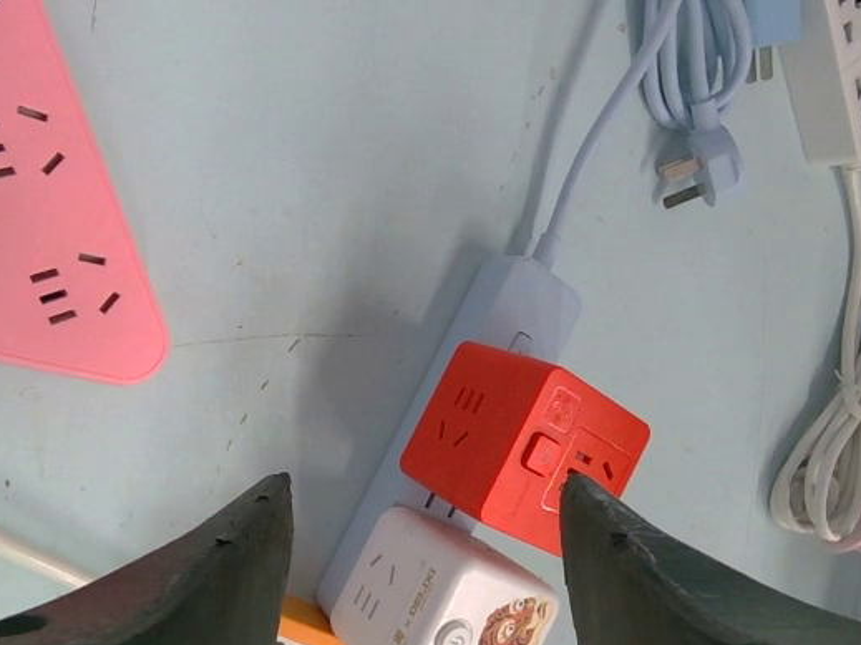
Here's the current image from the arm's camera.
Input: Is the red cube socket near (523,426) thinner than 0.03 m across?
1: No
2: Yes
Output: 1
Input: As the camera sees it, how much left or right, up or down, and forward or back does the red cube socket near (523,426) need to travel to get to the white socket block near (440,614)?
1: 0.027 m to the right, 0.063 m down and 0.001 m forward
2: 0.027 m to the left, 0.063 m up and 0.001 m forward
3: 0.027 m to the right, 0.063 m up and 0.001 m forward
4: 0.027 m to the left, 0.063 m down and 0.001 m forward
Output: 4
